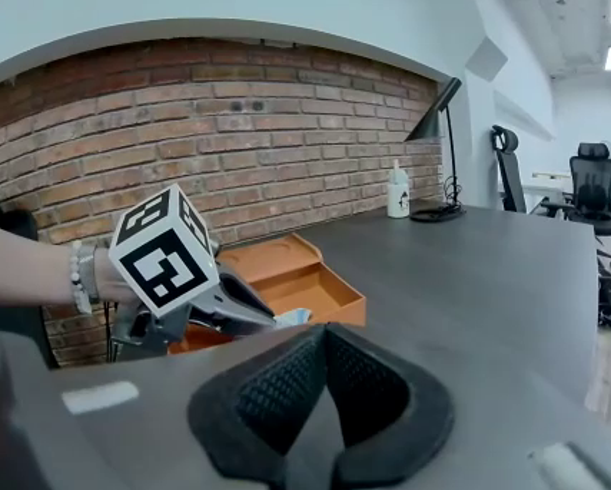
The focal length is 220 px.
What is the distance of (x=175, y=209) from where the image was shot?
0.148 metres

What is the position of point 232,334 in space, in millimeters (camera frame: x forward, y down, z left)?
(230, 99, 80)

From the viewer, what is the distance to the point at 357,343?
0.304 ft

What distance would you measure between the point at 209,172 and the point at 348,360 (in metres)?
0.698

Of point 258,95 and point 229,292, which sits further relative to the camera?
point 258,95

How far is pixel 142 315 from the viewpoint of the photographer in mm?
180

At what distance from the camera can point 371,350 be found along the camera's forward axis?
0.085 meters

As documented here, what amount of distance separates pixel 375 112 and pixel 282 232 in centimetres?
67.8

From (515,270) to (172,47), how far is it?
1105 mm

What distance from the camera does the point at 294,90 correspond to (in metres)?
0.669

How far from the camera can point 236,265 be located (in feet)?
1.272

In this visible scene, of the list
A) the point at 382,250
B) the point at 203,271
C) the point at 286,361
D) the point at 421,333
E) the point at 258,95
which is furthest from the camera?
the point at 258,95

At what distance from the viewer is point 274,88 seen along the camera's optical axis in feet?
2.100

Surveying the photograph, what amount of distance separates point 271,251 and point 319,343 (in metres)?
0.335

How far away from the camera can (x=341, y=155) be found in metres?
0.820

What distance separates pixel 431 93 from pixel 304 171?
0.960m

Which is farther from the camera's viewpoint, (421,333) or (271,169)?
(271,169)

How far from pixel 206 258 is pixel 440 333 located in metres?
0.298

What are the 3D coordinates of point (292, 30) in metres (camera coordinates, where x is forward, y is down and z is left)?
(0.500, -0.677, 0.055)

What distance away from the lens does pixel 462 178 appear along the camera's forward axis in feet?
3.372

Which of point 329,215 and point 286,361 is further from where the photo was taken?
point 329,215

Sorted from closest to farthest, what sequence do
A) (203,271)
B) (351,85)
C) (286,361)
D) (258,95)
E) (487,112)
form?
(286,361)
(203,271)
(258,95)
(351,85)
(487,112)

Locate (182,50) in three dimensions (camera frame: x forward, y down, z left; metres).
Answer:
(0.484, -0.599, 0.410)
